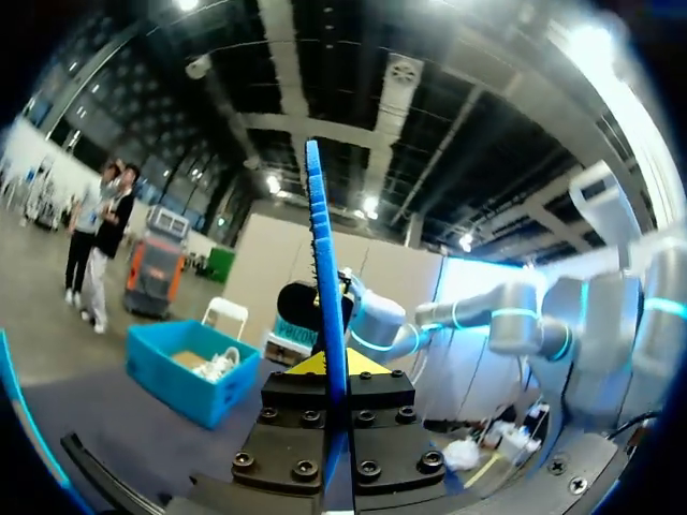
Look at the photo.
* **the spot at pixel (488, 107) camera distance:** 3.16 m.
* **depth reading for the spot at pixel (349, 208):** 7.61 m.
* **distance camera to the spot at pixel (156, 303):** 2.27 m.
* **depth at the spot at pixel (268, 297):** 2.54 m.
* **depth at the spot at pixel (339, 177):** 7.03 m.
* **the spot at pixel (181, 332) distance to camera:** 0.64 m.
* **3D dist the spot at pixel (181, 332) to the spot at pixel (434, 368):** 2.22 m.
